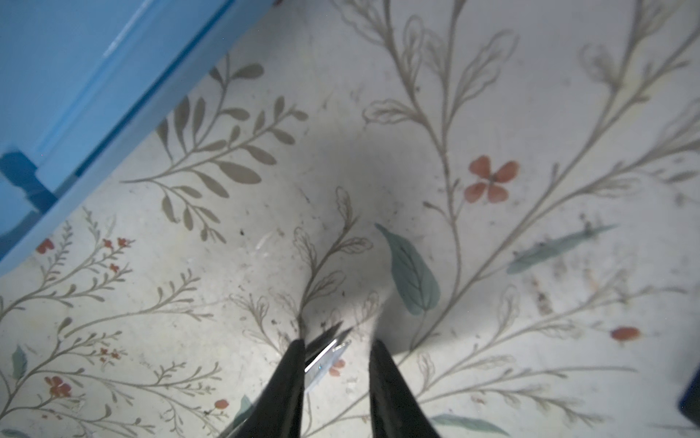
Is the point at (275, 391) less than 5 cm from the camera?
no

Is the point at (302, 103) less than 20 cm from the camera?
yes

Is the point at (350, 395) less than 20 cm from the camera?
yes

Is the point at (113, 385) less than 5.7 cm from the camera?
no

